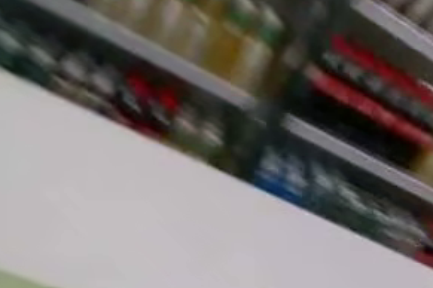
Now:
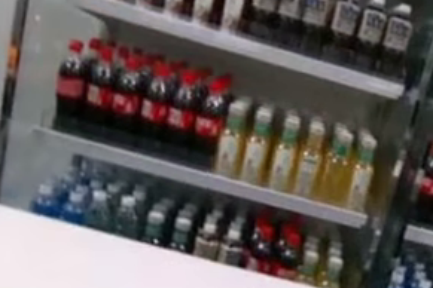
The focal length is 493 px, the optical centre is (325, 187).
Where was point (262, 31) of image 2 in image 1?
out of view
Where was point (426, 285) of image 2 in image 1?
[300, 181]
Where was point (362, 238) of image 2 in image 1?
[243, 120]
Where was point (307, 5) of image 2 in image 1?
out of view
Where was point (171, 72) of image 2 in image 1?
out of view
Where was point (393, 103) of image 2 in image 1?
out of view
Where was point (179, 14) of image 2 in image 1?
out of view
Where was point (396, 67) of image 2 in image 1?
out of view
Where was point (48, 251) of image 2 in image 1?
out of view
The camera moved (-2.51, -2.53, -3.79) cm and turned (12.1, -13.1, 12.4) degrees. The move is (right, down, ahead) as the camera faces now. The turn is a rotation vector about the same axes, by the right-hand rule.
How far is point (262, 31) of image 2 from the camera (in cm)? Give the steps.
Same point in image 1: out of view, so can't triangulate
Depth ≈ 127.4 cm
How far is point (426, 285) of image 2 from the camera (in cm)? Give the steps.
Same point in image 1: (300, 181)
Lens distortion: small
With the camera's turn undone = (300, 181) rotated by (-12.1, 13.1, -12.4) degrees = (425, 280)
Parallax in y = 280 - 285 = -5 px, too small to triangulate
Depth ≈ 138.0 cm
